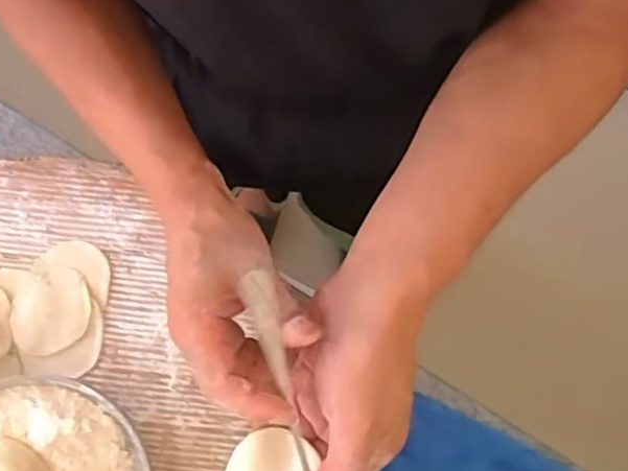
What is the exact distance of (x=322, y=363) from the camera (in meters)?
0.362

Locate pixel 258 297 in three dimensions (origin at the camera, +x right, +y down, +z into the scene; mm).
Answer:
(-31, 32, 345)

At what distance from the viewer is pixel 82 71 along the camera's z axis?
0.394 meters

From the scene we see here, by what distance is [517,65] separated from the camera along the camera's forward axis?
15.37 inches

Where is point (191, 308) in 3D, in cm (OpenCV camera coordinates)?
(-6.9, 3.9, 35.1)

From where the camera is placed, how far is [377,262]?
1.215 feet

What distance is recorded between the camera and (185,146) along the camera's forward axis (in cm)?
40.1

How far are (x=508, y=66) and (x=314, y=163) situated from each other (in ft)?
0.667

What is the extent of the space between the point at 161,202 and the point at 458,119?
0.607 ft

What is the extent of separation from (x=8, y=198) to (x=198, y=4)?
28.6cm

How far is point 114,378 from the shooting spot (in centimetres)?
52.1

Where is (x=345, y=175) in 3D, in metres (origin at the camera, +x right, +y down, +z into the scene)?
(0.024, -0.053, 0.564)

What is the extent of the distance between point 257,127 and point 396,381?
0.814 feet

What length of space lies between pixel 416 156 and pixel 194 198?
0.452 ft

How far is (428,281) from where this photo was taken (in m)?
0.365

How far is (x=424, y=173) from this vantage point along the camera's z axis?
0.388 m

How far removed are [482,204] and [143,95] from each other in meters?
0.217

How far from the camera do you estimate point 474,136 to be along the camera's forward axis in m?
0.379
